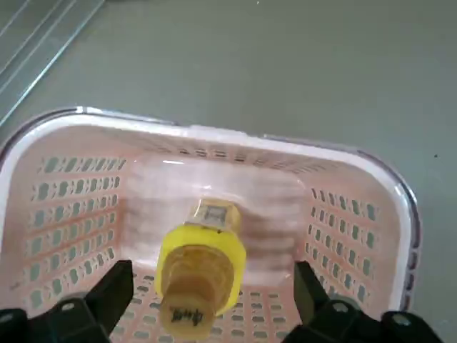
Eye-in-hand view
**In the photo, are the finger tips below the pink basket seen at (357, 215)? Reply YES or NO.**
YES

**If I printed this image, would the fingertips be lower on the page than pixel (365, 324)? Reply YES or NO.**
NO

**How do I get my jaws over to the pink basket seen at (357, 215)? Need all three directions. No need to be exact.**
right: 12 cm, up: 1 cm, forward: 8 cm

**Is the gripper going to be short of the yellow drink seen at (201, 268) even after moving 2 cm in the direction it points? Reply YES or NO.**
NO

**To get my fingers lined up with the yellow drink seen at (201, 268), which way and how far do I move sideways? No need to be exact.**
left: 1 cm

